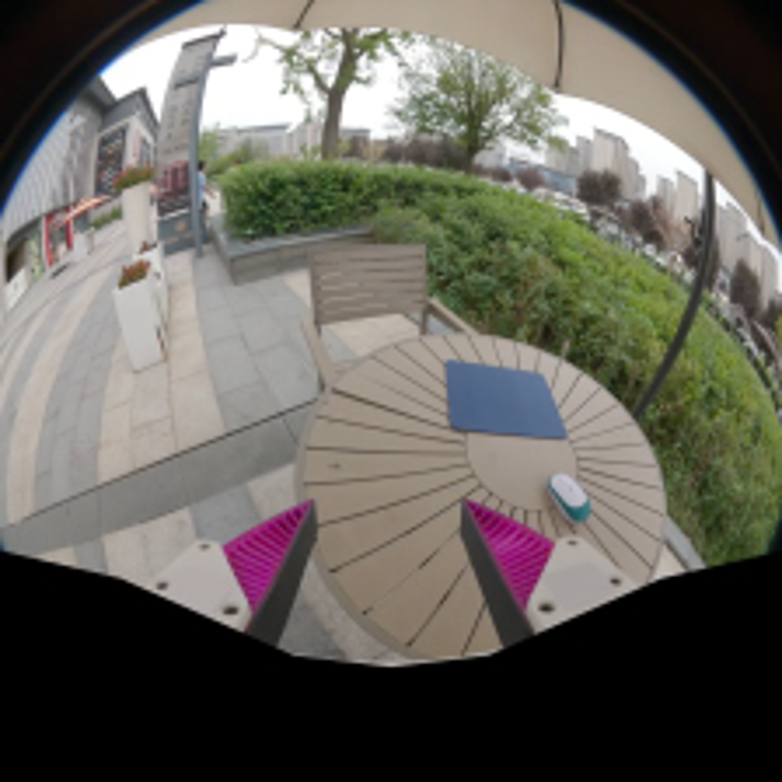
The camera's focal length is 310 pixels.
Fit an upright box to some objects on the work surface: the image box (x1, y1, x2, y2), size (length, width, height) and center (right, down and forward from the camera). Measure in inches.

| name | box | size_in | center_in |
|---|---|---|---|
| teal and white mouse | [548, 475, 590, 524] | [3.7, 2.1, 1.1] | [11.7, 7.2, 16.9] |

